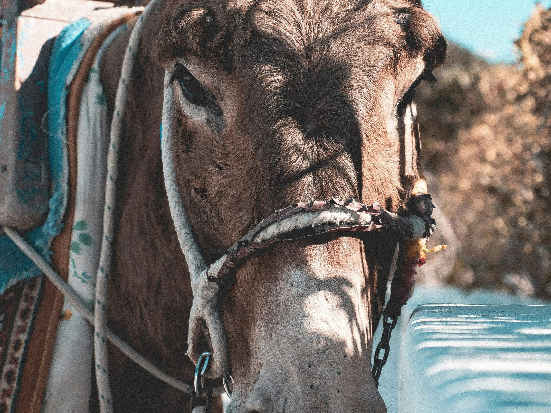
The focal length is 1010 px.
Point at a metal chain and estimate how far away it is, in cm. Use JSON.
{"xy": [382, 348], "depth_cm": 82.0}
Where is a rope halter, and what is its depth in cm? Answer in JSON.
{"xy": [245, 248], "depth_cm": 71.8}
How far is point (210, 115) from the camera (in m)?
0.789
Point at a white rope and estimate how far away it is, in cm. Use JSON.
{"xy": [103, 291], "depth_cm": 90.8}
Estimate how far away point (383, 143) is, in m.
0.770
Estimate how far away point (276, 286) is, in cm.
70.2
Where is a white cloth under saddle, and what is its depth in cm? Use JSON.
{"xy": [76, 331], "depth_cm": 92.5}
